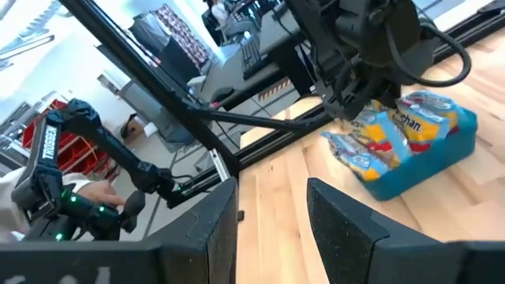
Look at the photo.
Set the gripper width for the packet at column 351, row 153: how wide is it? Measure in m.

0.041 metres.

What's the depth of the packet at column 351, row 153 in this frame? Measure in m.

0.422 metres.

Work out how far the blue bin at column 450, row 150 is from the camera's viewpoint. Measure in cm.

36.5 centimetres.

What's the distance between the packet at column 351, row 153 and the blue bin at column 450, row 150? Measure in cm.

13.4 centimetres.

